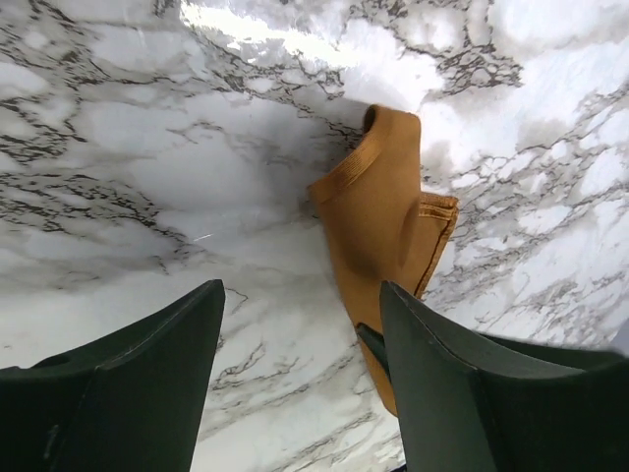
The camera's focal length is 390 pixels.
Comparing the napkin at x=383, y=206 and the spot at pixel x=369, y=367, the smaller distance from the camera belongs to the napkin at x=383, y=206.
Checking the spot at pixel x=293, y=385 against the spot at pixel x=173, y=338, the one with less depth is the spot at pixel x=173, y=338.
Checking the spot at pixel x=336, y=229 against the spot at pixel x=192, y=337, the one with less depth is the spot at pixel x=192, y=337.
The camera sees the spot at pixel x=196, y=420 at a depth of 11.7 cm.
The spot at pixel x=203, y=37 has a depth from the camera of 12.6 cm.
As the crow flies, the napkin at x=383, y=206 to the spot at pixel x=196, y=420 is 12.2 cm.
